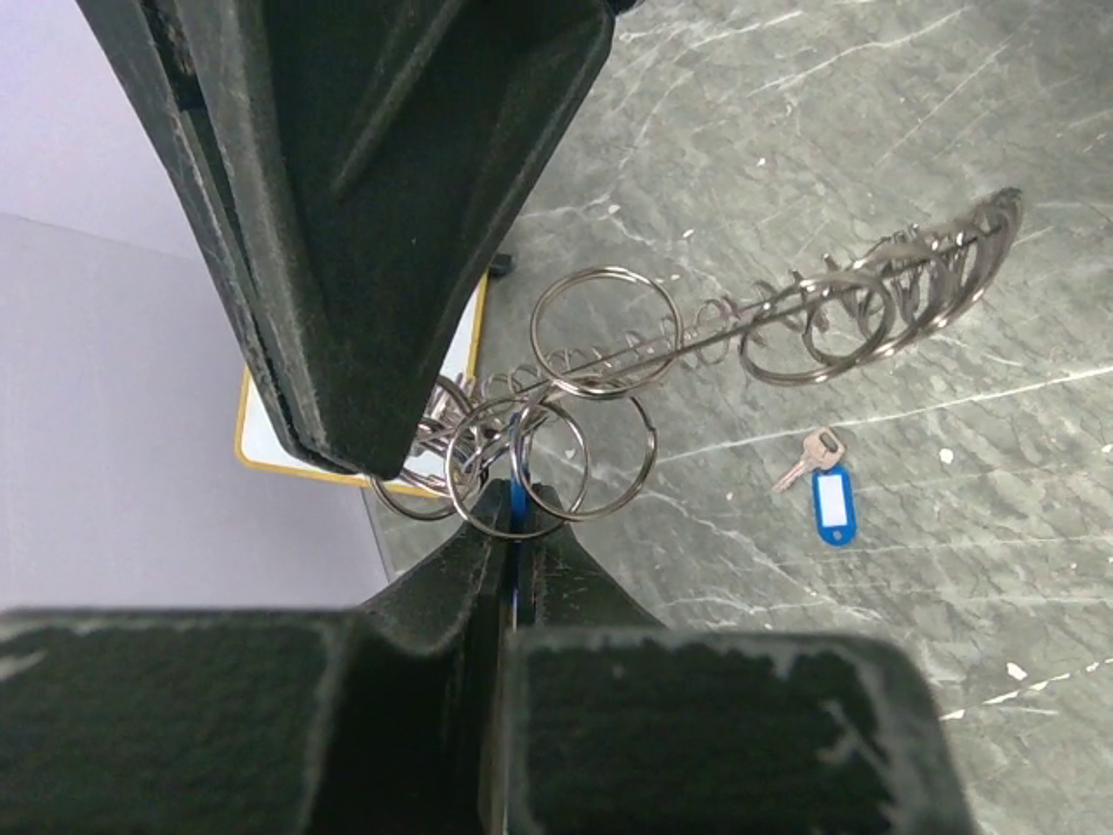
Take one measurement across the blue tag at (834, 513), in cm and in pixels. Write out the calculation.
Real size: about 4.5 cm
Opposite edges: (829, 470), (839, 545)
Apparent size = sqrt((839 - 829)^2 + (545 - 470)^2) = 76 px
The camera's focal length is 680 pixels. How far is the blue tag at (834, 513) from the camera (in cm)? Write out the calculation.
Depth = focal length * real size / apparent size = 680 * 4.5 / 76 = 40.3 cm
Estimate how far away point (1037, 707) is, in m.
0.331
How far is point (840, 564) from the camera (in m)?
0.399
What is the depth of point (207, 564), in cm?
59.4
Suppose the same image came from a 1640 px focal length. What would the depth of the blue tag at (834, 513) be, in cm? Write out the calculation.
Depth = focal length * real size / apparent size = 1640 * 4.5 / 76 = 97.1 cm
